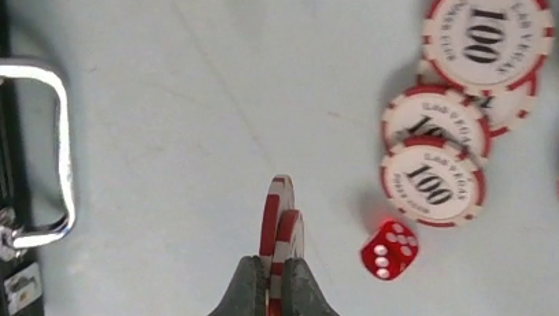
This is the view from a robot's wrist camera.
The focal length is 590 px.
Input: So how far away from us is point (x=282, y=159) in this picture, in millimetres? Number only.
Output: 255
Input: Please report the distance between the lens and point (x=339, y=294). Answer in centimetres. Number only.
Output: 27.0
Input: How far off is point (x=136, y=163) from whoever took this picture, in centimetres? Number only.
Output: 30.1
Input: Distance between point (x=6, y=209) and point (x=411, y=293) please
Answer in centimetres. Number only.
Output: 22.5
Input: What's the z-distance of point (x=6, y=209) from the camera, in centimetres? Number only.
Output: 32.7
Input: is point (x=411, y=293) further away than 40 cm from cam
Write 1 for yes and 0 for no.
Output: 0
